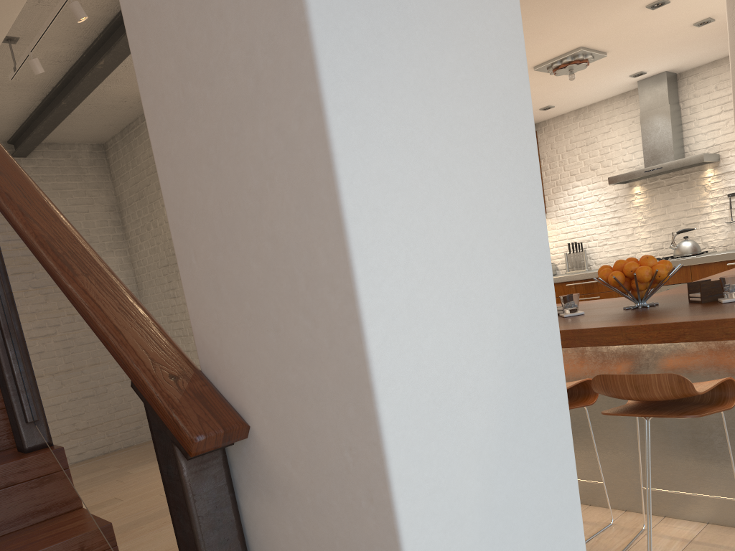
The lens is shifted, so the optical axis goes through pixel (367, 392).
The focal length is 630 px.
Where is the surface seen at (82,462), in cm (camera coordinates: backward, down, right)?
(-155, 17, -70)

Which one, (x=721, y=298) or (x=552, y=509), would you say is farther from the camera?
(x=721, y=298)

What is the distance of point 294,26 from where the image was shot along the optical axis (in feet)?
2.40

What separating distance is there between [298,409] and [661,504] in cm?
236

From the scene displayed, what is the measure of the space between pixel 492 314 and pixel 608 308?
222 cm

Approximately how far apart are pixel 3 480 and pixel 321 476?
1218 mm

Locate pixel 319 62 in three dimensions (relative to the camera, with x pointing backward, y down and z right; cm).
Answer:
(-72, -38, -6)

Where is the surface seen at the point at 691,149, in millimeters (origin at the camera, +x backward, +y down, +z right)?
(-6658, -2581, 3448)

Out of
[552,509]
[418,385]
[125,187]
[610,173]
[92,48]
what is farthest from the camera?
[610,173]

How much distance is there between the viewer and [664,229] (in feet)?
23.1

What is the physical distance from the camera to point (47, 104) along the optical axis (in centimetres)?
488

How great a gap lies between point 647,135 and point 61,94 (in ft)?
18.5

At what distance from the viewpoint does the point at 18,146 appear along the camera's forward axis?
5637 mm

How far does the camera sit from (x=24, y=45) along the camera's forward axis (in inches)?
154

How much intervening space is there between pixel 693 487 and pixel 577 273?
5199mm

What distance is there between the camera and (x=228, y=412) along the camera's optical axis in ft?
3.37

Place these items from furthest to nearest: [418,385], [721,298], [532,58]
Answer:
[532,58]
[721,298]
[418,385]

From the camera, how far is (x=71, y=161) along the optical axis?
6.05 m

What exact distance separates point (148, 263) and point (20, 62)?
2542 millimetres

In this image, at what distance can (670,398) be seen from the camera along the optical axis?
83.9 inches

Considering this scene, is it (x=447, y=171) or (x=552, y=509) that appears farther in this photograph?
(x=552, y=509)

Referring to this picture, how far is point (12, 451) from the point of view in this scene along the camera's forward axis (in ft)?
6.15

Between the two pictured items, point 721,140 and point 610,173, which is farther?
point 610,173
